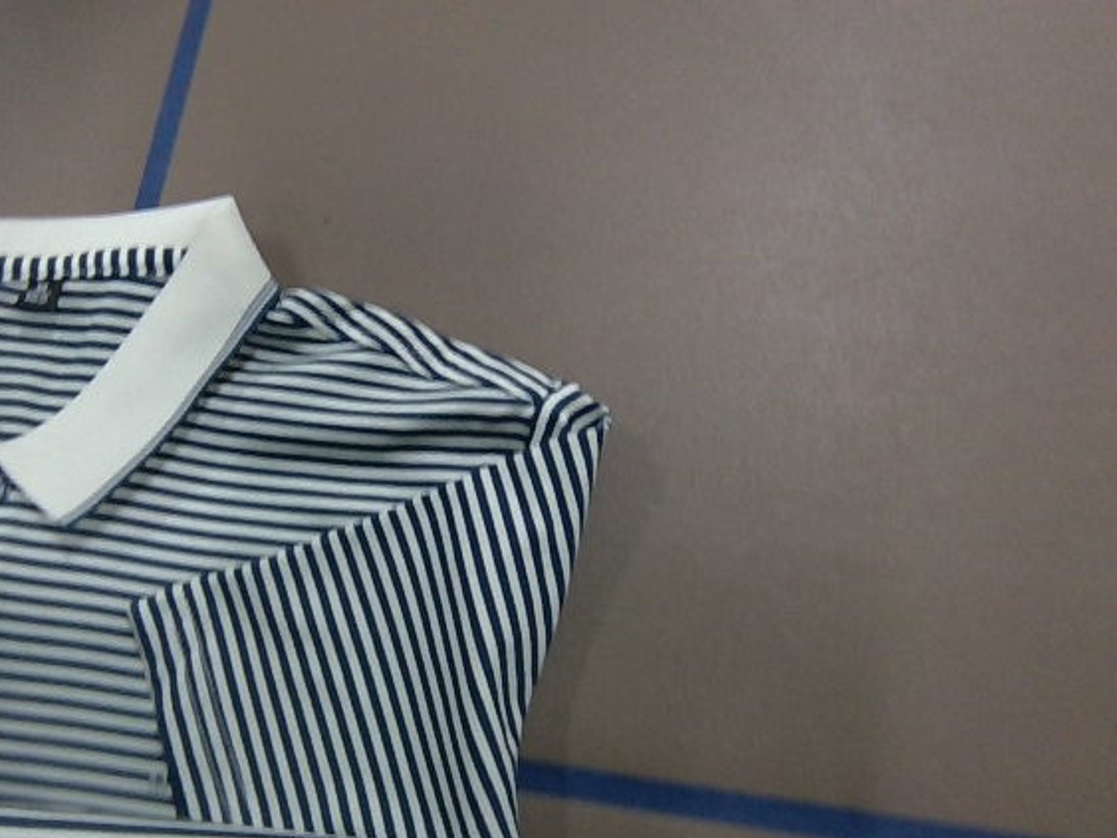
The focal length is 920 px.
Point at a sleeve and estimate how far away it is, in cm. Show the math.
Pixel: (344, 680)
Opposite edges: (193, 580), (553, 623)
Apparent size = sqrt((553 - 193)^2 + (623 - 580)^2) = 363 px
Actual size ≈ 11.4 cm
Distance from the camera = focal length * actual size / apparent size = 920 * 11.4 / 363 = 28.9 cm
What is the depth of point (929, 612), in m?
0.281
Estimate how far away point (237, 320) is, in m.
0.317
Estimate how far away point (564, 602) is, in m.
0.287
